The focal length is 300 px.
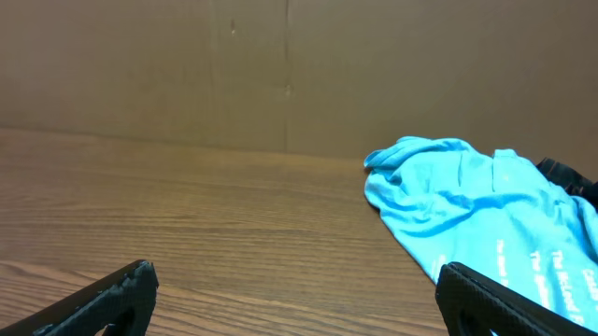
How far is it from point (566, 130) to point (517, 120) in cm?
8.8

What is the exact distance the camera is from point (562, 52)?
1.624 feet

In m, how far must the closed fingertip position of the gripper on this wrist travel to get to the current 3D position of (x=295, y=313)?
0.23

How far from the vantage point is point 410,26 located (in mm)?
509

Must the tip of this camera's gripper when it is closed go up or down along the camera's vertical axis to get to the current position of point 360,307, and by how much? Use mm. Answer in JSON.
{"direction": "down", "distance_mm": 106}

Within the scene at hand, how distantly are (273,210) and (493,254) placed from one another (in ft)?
0.92

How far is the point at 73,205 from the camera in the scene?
0.44 m

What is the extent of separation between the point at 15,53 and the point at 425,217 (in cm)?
86.0

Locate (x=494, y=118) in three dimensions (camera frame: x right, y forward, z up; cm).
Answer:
(36.5, 55.3, 9.0)

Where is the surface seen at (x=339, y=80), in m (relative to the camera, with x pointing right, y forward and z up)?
(0.081, 0.564, 0.160)

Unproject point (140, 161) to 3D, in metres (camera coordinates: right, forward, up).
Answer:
(-0.303, 0.588, 0.011)

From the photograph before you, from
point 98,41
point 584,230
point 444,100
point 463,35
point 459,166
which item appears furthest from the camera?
point 98,41

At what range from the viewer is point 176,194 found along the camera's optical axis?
482 millimetres

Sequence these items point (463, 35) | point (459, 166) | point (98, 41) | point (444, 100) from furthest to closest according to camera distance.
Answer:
point (98, 41), point (444, 100), point (463, 35), point (459, 166)

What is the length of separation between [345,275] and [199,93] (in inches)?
18.19

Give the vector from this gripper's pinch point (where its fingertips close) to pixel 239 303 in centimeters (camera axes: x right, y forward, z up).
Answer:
(-5.6, 20.7, -10.2)

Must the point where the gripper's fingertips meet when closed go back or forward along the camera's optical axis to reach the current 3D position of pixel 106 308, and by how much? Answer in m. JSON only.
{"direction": "back", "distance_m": 0.023}

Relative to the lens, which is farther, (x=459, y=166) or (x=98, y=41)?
(x=98, y=41)

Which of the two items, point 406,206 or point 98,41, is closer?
point 406,206

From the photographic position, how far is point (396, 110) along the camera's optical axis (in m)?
0.57

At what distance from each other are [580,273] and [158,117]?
2.329 ft

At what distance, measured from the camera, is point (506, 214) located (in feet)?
1.21

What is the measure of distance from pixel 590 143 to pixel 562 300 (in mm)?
432

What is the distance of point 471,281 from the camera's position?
3.09 inches

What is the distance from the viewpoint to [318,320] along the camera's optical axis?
287mm

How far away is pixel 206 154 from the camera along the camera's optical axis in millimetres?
626
